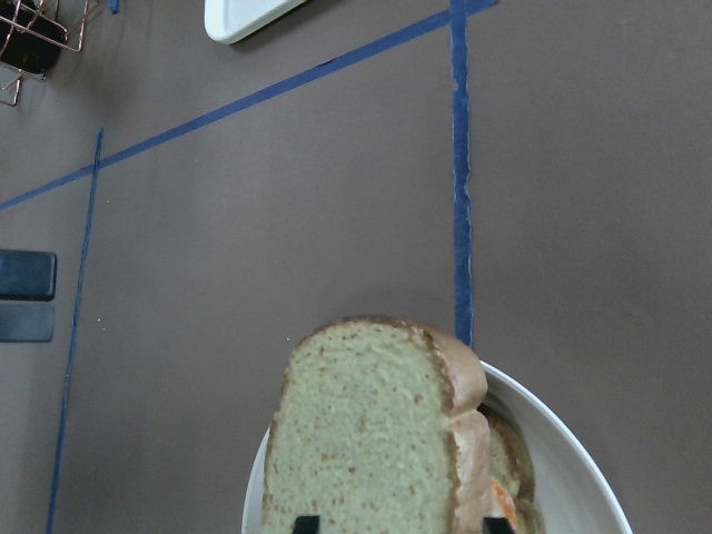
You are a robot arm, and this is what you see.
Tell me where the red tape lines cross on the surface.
The tape is blue, not red; two strips cross near the top and two cross at the left.
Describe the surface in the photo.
It is a plain grey-brown surface marked with strips of blue tape.
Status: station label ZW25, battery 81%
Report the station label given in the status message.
The station label is ZW25.
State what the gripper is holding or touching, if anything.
The dark tips at the bottom edge are over the bread, but it isn't clear whether they are touching or gripping it.
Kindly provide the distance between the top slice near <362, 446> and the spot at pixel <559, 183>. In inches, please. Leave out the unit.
5.9
